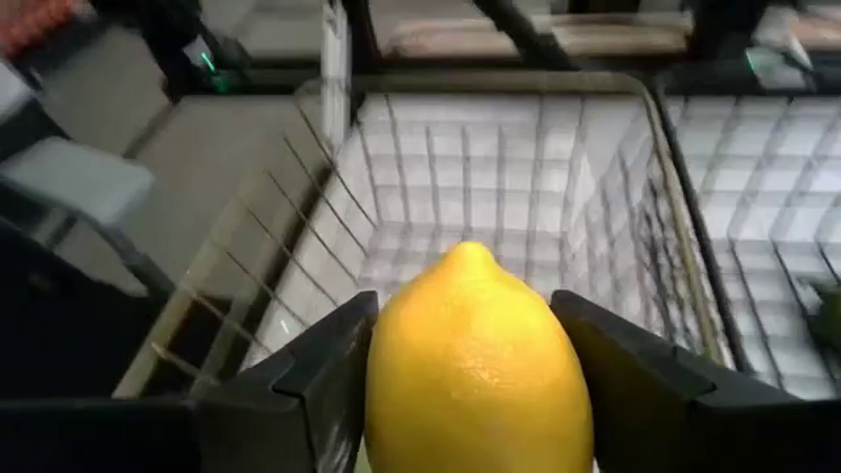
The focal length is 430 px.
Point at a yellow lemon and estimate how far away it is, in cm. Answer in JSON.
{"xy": [477, 401], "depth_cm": 7.5}
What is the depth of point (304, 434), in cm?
6.1
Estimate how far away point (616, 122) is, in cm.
39.7
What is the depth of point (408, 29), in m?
0.51
